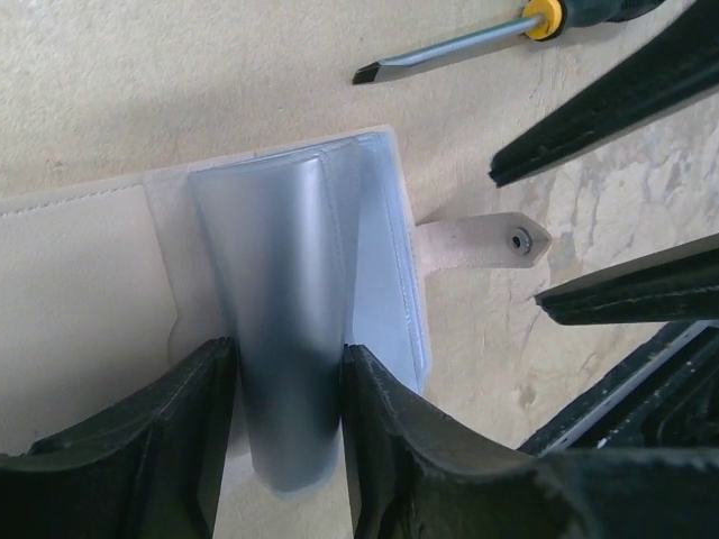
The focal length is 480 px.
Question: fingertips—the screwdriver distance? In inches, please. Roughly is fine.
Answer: 7 inches

